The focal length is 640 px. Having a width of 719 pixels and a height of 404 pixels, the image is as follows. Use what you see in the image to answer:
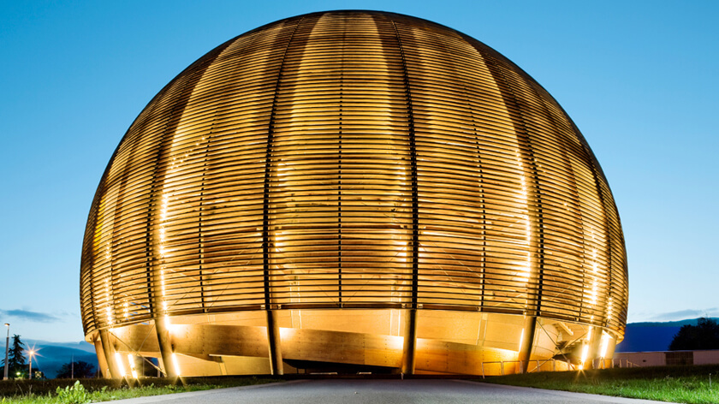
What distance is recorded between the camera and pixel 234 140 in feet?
52.1

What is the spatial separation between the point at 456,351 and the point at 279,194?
626cm

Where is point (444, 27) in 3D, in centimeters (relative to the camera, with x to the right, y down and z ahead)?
(275, -563, 2058)

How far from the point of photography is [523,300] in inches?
617

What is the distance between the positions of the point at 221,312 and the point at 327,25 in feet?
29.8

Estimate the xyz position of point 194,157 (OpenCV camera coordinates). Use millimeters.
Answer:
(-4186, -1120, 16188)

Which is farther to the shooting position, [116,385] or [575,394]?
[116,385]

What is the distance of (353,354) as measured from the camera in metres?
15.9

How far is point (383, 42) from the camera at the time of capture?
1780 cm

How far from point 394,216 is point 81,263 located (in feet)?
35.4

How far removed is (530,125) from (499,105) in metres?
1.06

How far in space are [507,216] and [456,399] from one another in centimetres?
736

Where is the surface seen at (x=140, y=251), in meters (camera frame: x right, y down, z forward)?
(-5.57, 1.25, 16.23)

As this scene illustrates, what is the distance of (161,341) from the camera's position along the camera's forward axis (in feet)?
53.6

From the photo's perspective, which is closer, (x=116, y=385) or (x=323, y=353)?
(x=116, y=385)

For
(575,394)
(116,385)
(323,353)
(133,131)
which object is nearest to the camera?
(575,394)

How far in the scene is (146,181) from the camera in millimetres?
16953

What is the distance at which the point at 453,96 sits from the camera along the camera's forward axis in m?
16.7

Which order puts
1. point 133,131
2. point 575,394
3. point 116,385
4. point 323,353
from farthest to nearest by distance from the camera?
1. point 133,131
2. point 323,353
3. point 116,385
4. point 575,394

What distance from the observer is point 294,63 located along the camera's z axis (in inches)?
679

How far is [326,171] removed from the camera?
49.4ft

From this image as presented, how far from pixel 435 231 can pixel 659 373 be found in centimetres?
543

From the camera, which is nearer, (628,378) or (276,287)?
(628,378)
